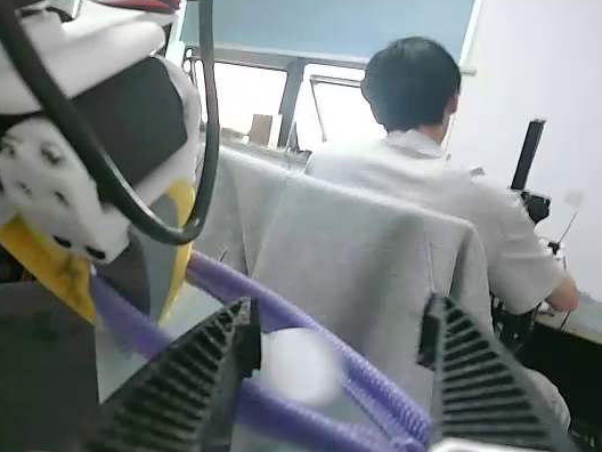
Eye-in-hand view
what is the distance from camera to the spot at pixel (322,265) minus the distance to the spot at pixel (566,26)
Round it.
-1.2 m
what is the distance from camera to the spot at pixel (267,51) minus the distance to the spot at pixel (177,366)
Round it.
2.7 m
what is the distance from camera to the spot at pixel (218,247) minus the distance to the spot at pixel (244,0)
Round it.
-2.1 m
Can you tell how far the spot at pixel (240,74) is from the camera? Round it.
2.9 m
